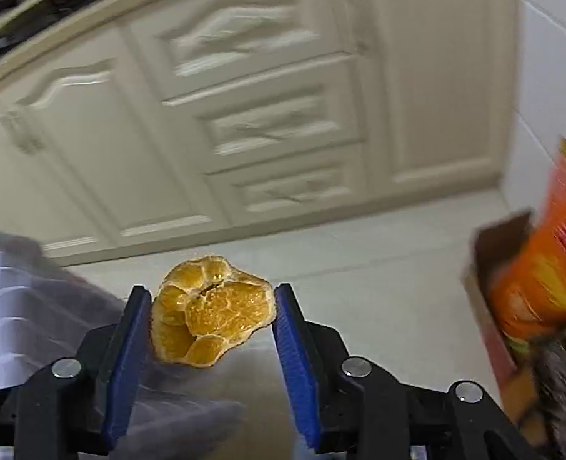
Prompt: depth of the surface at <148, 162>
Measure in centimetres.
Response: It's roughly 91.7 centimetres from the lens.

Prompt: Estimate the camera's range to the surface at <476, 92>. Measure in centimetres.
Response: 79.1 centimetres from the camera.

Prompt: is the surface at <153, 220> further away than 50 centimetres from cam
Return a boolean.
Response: True

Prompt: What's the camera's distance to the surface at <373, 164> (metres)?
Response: It's about 0.957 metres away.

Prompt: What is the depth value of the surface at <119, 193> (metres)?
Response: Roughly 1.001 metres from the viewpoint.

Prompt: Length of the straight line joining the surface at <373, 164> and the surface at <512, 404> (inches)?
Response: That's roughly 26.2 inches.

